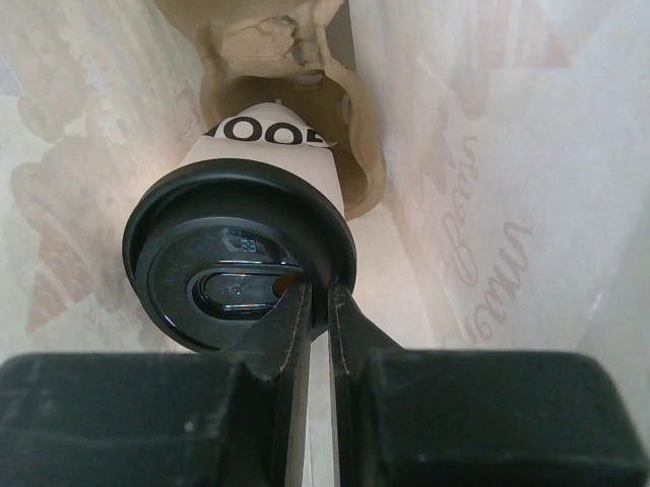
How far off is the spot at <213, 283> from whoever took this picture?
0.147 meters
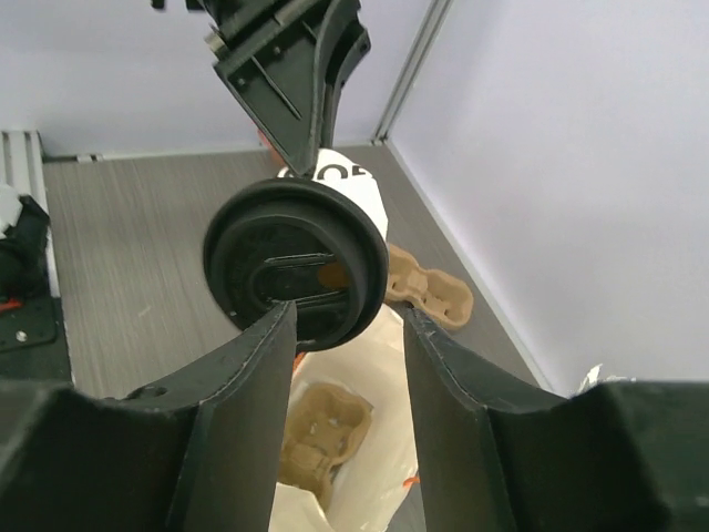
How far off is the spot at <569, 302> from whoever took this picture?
0.755 meters
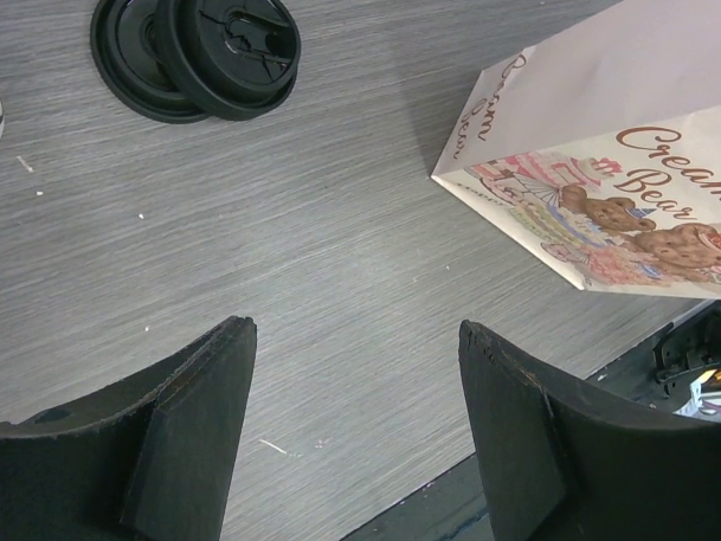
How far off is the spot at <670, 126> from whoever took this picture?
0.212 meters
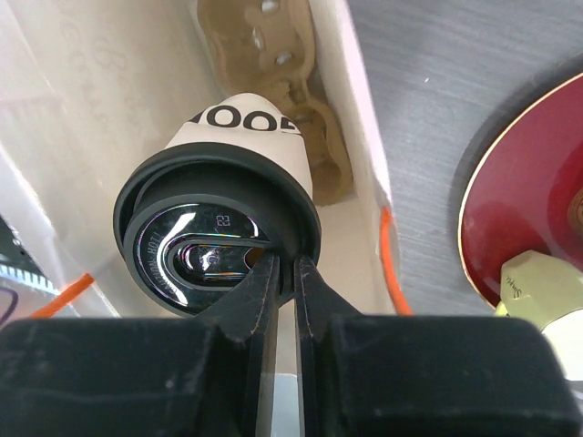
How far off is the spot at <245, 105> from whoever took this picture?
0.168 meters
